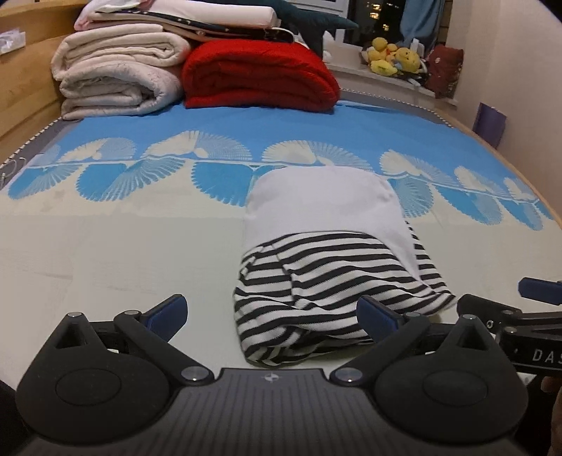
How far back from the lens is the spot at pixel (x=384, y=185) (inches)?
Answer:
15.6 inches
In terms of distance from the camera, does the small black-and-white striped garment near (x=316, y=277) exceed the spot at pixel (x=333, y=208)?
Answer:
no
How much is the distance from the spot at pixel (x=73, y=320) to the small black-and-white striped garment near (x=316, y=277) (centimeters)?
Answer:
22.0 centimeters
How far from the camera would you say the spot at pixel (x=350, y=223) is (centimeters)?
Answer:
31.5 centimeters
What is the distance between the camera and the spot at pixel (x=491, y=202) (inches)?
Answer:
22.7 inches
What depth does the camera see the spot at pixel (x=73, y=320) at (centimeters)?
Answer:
7.5 centimeters
